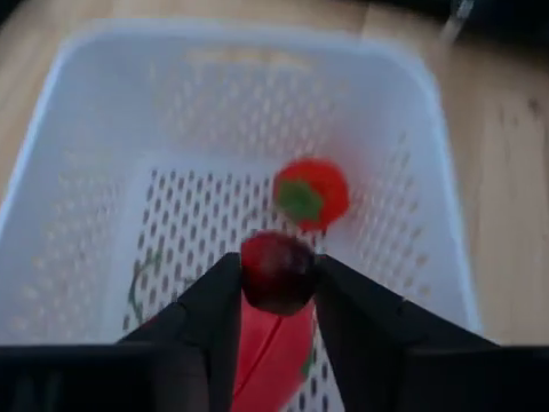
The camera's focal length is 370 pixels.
**Question:** Pretend the robot grabs the white basket seen at x=58, y=218 and brings it to the dark red cherry seen at x=277, y=271. Does the gripper carry it left or right in the frame?
**Answer:** right

**Question:** Which way do you shift the gripper sideways to widen the gap between it and the red strawberry seen at x=311, y=191?
**Answer:** left

**Question:** Suppose the gripper extends 3 centimetres forward. Do the fingertips end up beyond the point level with the white basket seen at x=58, y=218? Reply YES or NO.
**Answer:** NO

**Question:** If the gripper picked up the dark red cherry seen at x=277, y=271, would it bring it closer to the camera or farther from the camera to place it at the red strawberry seen at x=311, y=191?
**Answer:** farther

**Question:** Direction in the image for moving the red strawberry seen at x=311, y=191 to the dark red cherry seen at x=277, y=271? Answer up or down.
**Answer:** down

